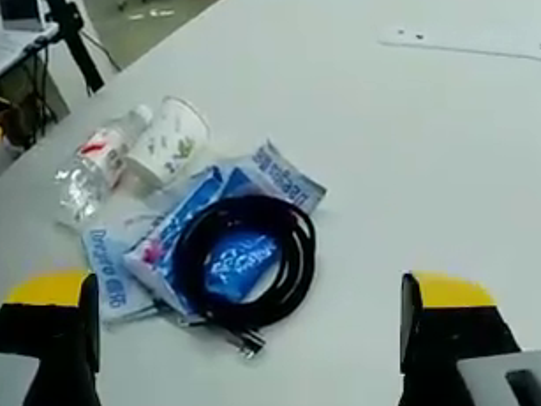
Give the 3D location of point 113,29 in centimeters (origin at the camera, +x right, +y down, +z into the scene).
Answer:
(-165.9, -177.2, 334.4)

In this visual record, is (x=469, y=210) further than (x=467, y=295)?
Yes

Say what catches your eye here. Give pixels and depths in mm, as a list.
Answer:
- packet (157, 248): 306 mm
- bottle (96, 166): 373 mm

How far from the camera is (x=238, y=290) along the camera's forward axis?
0.279m

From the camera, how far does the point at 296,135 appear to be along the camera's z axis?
399 millimetres

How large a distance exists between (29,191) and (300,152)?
0.369 meters

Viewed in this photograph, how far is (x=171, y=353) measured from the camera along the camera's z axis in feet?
0.855

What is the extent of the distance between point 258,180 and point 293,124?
0.421ft

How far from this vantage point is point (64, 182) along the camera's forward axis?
37.3 centimetres

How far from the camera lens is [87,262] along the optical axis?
13.22 inches

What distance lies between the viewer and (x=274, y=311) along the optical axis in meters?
0.257

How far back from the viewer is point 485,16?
477 millimetres

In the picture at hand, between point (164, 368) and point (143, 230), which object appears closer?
point (164, 368)

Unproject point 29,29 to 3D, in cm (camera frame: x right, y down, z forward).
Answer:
(-43.5, -28.9, 50.9)

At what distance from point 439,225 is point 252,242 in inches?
5.96

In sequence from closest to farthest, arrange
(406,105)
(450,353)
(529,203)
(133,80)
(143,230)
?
(450,353)
(529,203)
(143,230)
(406,105)
(133,80)

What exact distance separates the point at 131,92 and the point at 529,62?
0.608 m

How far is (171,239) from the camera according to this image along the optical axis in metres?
0.307
